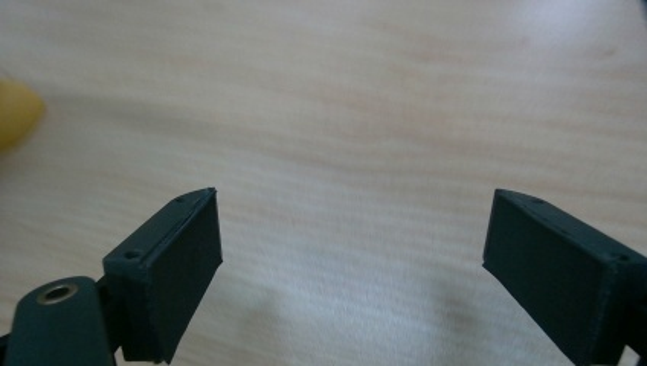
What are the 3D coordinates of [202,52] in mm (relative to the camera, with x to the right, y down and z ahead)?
(-80, -87, 219)

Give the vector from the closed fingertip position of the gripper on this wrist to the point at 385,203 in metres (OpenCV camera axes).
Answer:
(0.021, 0.003, 0.047)

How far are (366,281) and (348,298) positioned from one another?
11mm

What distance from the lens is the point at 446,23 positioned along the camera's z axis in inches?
8.50

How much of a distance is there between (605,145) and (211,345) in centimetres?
20.8

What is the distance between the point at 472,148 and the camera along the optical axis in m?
0.169

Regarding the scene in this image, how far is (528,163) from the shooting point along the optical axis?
0.535ft

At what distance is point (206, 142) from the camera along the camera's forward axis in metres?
0.184

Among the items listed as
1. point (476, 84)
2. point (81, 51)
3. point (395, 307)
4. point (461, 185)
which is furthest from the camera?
point (81, 51)

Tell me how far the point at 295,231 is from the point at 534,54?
0.580ft

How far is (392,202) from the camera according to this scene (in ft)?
0.522

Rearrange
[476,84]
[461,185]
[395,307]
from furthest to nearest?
1. [476,84]
2. [461,185]
3. [395,307]

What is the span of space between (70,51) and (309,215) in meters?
0.214

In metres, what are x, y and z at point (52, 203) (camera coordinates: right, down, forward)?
(-0.143, 0.011, 0.174)

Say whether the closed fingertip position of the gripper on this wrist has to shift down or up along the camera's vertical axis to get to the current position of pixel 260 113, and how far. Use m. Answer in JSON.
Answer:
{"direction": "up", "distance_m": 0.046}

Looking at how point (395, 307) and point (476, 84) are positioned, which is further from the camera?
point (476, 84)

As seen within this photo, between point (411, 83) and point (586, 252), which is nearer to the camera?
point (586, 252)

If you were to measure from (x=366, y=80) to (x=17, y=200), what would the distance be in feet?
0.667

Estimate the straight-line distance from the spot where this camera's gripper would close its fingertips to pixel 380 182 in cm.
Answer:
5.6

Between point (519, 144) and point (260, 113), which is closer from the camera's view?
point (519, 144)

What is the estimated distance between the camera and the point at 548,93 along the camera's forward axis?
182 millimetres

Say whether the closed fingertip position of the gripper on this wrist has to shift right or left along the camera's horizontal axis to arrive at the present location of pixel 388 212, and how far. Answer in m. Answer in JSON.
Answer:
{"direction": "right", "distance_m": 0.022}

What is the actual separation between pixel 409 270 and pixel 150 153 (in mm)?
150

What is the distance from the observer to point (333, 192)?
0.164m

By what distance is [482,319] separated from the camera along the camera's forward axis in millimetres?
134

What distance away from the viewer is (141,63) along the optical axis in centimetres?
21.8

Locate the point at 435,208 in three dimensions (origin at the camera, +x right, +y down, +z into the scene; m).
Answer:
(0.053, 0.012, 0.156)
